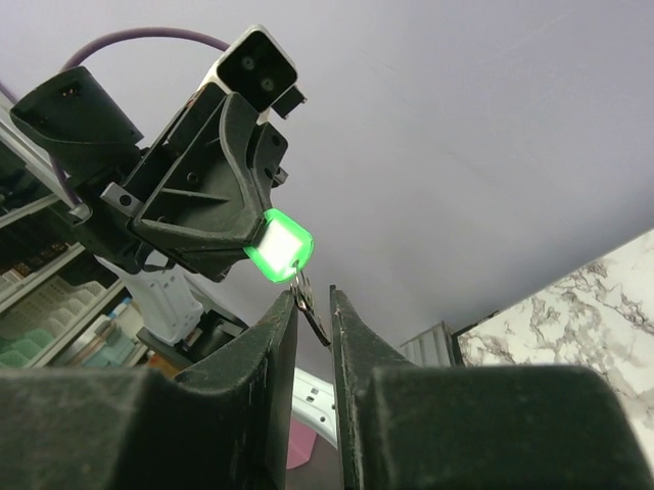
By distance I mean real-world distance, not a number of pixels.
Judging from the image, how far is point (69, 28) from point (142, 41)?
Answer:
10.2 cm
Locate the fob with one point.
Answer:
(278, 245)
